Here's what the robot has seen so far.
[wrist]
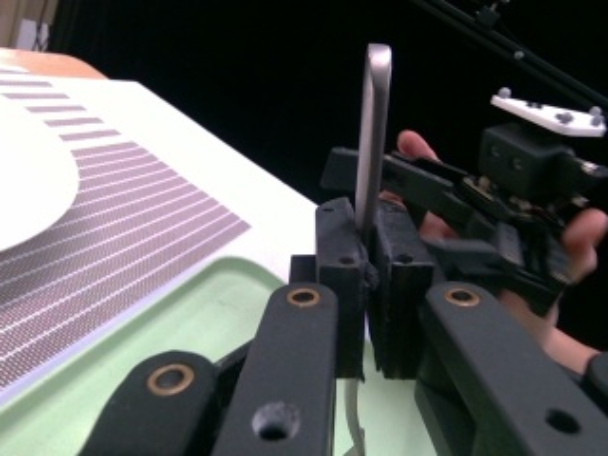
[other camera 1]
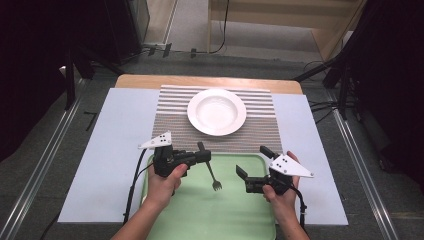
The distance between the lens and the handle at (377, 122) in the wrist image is 8.4 centimeters.
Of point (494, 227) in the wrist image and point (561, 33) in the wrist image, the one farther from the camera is point (561, 33) in the wrist image.
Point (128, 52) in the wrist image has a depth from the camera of 126.2 centimeters.
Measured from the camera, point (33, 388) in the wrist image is 17.4 centimeters away.
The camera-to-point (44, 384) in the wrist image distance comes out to 17.9 centimeters.
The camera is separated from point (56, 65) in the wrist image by 52.8 centimeters.
